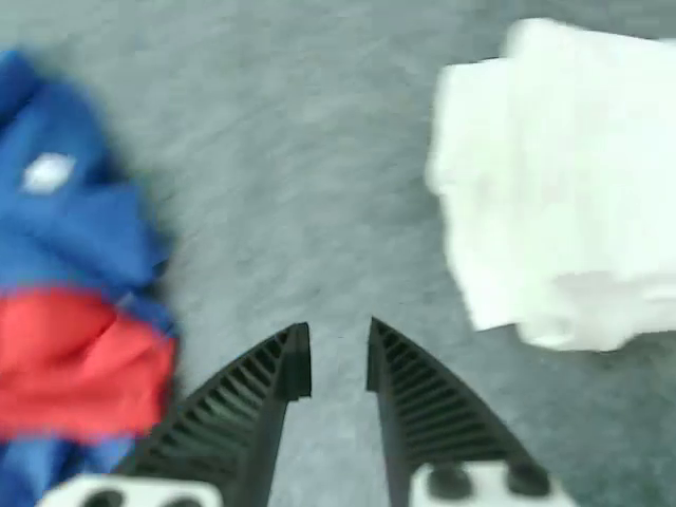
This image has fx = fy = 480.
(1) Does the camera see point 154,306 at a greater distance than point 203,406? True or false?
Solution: True
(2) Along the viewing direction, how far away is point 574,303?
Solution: 8.1 inches from the camera.
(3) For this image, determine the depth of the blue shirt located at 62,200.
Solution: The camera is 9.3 inches from the blue shirt located at 62,200.
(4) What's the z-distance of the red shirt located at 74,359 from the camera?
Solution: That's 9.8 inches.
